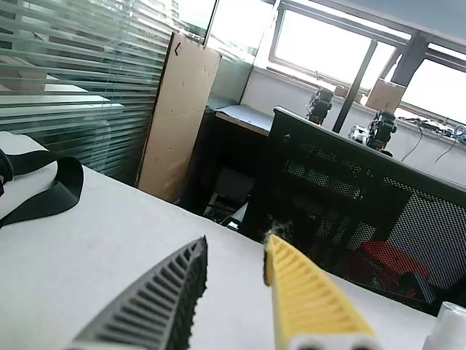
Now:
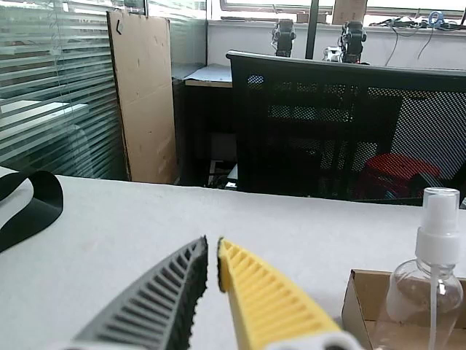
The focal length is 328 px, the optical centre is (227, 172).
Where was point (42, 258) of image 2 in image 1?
[49, 242]
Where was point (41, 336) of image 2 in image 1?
[29, 319]
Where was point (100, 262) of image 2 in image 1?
[101, 263]
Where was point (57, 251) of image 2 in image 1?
[64, 240]
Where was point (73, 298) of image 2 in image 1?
[68, 292]
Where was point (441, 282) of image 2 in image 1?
out of view
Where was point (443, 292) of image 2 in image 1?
out of view
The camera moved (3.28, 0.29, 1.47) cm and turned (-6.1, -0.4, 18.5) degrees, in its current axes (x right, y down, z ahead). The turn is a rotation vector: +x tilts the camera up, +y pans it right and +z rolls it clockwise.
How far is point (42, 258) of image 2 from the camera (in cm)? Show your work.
Match in image 1: (49, 242)
Lens distortion: small
Corrected for the turn = (49, 242) rotated by (6.1, 0.4, -18.5) degrees = (81, 257)
Shift in x = 81 - 42 = 39 px
Pixels from centre = 81 - 227 = -146 px
Depth = (focal length · move right - pixels from centre · move ahead) / shift = (328 · 3.28 - (-146) · 1.47) / 39 = (1075.84 - (-214.62)) / 39 = 1290.46 / 39 = 33.1 cm
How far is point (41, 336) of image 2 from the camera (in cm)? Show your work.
Match in image 1: (29, 319)
Lens distortion: small
Corrected for the turn = (29, 319) rotated by (6.1, 0.4, -18.5) degrees = (90, 330)
Shift in x = 90 - 41 = 49 px
Pixels from centre = 90 - 227 = -137 px
Depth = (focal length · move right - pixels from centre · move ahead) / shift = (328 · 3.28 - (-137) · 1.47) / 49 = (1075.84 - (-201.39)) / 49 = 1277.23 / 49 = 26.1 cm
